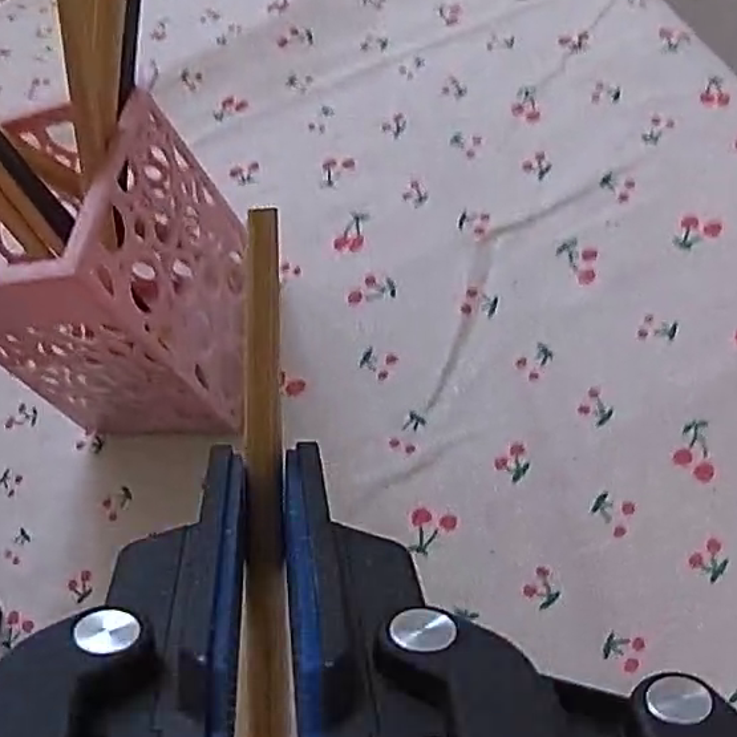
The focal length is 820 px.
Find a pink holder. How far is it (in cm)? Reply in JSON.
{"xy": [128, 327], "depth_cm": 22.6}
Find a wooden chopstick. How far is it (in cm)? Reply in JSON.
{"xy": [267, 657], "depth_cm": 12.1}
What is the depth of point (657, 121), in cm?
27.4
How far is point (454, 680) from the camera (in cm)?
6.6
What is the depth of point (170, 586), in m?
0.09
